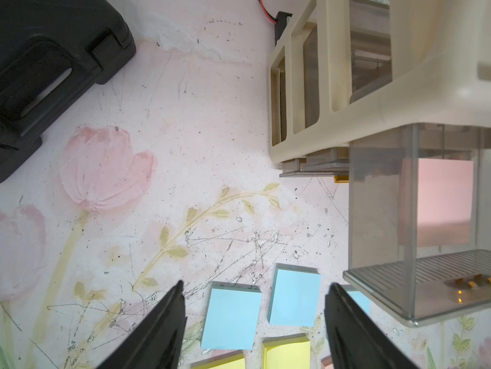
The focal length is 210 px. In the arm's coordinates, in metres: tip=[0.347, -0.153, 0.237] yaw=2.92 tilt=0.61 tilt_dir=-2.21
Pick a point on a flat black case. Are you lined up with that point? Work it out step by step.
Flat black case: at (29, 73)
Where the gripper would land if lowered straight down: (215, 229)
Error right in the image ≈ -0.206 m
Error up in the image ≈ 0.170 m
Image right, in the arm's axes = (cos(yaw), sin(yaw)) = (cos(2.92), sin(2.92)) = (-0.976, 0.220)
Image up, in the arm's axes = (-sin(yaw), cos(yaw)) = (-0.220, -0.976)
Move = error right * image right + error up * image up = -0.206 * (-0.976, 0.220) + 0.170 * (-0.220, -0.976) = (0.164, -0.211) m
New position = tip + move = (0.347, -0.153) + (0.164, -0.211) = (0.511, -0.364) m
Distance to move = sqrt(0.164^2 + (-0.211)^2) = 0.267 m
Lined up (within 0.02 m)? 0.267 >= 0.02, so no
